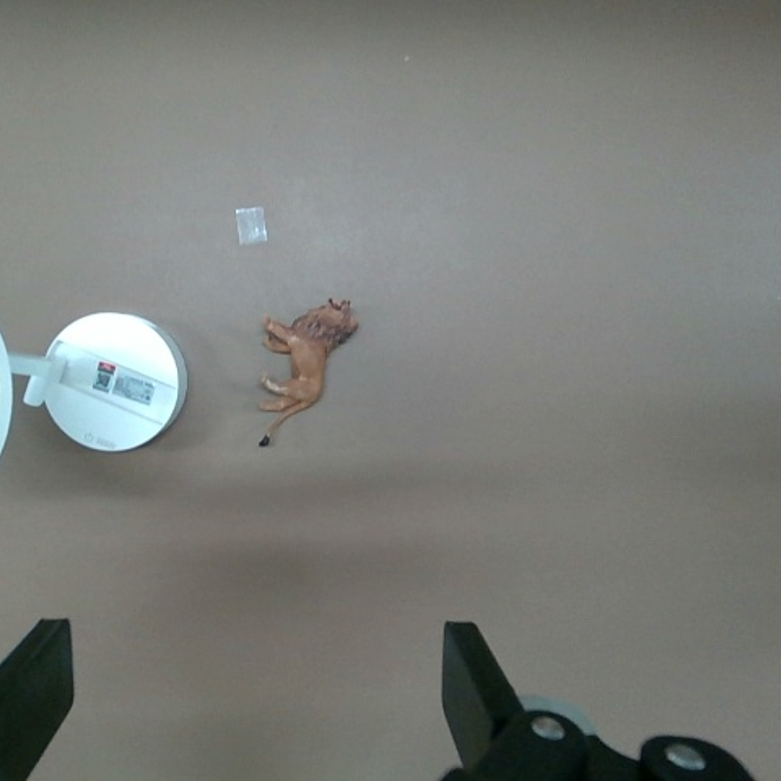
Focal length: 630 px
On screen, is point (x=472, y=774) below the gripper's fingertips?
yes
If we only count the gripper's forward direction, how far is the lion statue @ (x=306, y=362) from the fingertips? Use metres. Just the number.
0.382
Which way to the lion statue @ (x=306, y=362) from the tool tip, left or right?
right
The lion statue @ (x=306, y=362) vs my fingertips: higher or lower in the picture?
higher
